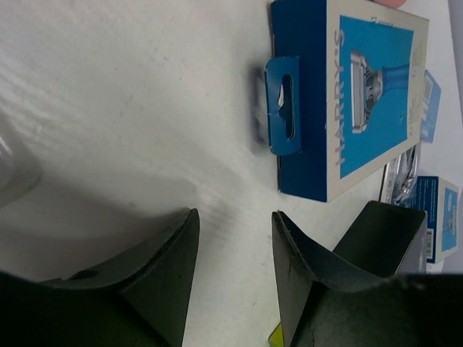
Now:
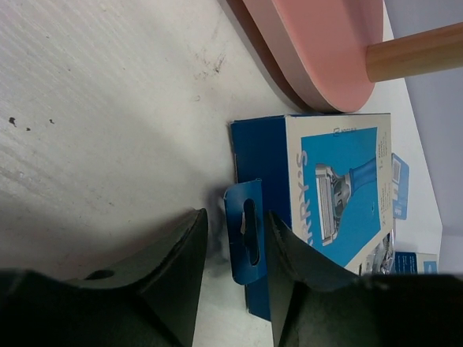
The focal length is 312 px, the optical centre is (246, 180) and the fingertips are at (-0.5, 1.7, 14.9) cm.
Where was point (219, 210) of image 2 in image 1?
[258, 89]
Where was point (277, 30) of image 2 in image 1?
out of view
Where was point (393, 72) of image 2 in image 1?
out of view
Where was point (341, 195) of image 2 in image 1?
[372, 90]
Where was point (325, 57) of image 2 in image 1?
out of view
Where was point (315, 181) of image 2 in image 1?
[349, 66]
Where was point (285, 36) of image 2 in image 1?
out of view
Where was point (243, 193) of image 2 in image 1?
[282, 68]
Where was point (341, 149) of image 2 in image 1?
[376, 42]
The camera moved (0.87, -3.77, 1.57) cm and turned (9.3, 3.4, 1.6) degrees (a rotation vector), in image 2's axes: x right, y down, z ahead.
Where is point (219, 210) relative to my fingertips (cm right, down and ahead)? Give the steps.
Match in image 1: (258, 89)
Lens distortion: small
With the camera's turn undone = (258, 89) rotated by (-9.3, -3.4, -1.6) degrees = (238, 142)
Disparity in y = 142 - 210 = -68 px
Pixels from centre = 142 - 180 = -38 px
Depth = (focal length * move down - pixels from centre * move ahead) / disparity = (312 * (-3.77) - (-38) * 1.57) / (-68) = (-1176.24 - (-59.66)) / (-68) = -1116.58 / (-68) = 16.4 cm
Right of the camera = (x - centre x) * depth / focal length = (219 - 246) * 16.4 / 312 = -1.4 cm
Down from the camera = (y - centre y) * depth / focal length = (210 - 180) * 16.4 / 312 = 1.6 cm
From the fingertips = (right, down, depth) - fingertips = (-1.4, 1.6, 16.4) - (-0.5, 1.7, 14.9) = (-0.9, -0.1, 1.5) cm
Would closing now pinch that exact spot? maybe
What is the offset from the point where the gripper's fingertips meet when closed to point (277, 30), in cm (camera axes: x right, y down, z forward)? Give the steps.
Match in image 1: out of view, so can't triangulate
Estimated depth: about 15.9 cm
Right of the camera = (x - centre x) * depth / focal length = (277 - 246) * 15.9 / 312 = 1.6 cm
Down from the camera = (y - centre y) * depth / focal length = (30 - 180) * 15.9 / 312 = -7.6 cm
From the fingertips = (right, down, depth) - fingertips = (1.6, -7.6, 15.9) - (-0.5, 1.7, 14.9) = (2.1, -9.3, 1.0) cm
Would closing now pinch that exact spot? no
